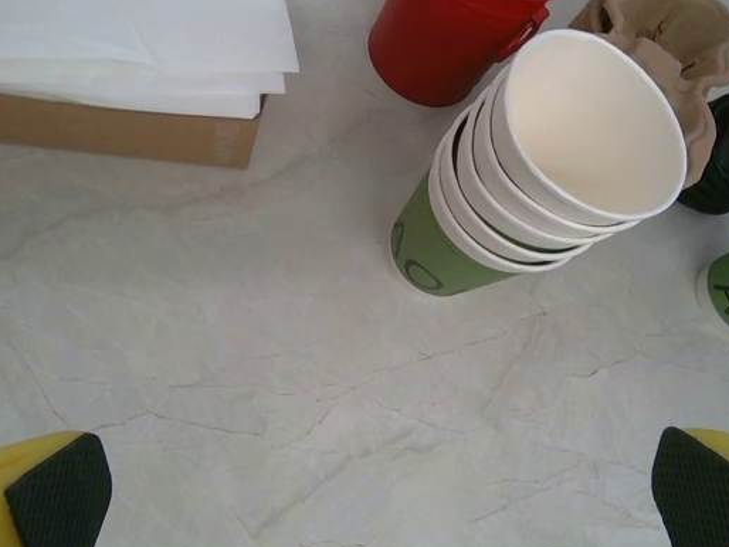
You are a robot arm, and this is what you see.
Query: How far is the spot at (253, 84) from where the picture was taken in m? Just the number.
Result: 0.306
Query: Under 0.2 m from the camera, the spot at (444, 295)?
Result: no
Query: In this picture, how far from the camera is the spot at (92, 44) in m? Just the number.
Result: 0.281
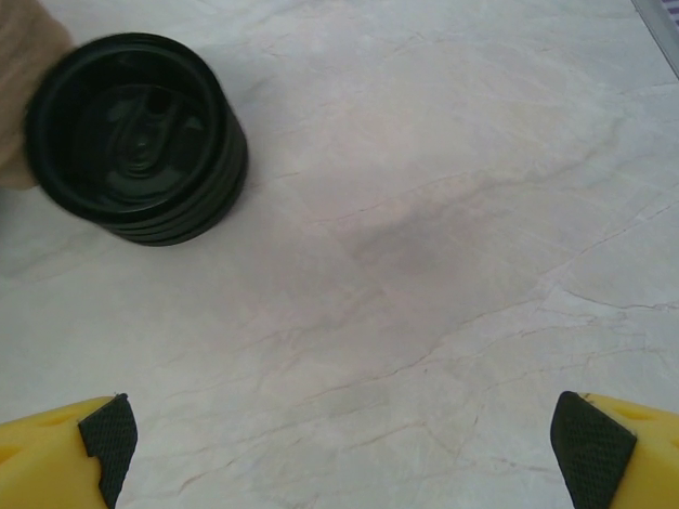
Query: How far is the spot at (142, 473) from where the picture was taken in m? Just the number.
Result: 0.190
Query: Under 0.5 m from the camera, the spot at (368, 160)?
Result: yes
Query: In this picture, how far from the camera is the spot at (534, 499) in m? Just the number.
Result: 0.180
